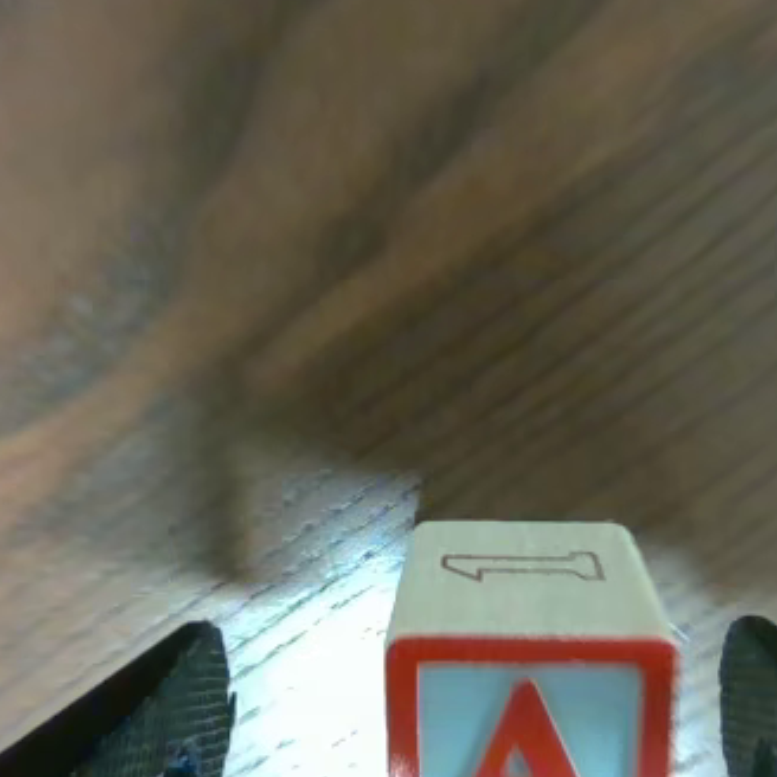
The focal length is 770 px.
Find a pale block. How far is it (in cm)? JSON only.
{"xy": [531, 647], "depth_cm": 7.5}
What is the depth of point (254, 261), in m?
0.098
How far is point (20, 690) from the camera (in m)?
0.112
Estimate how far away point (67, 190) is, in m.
0.096
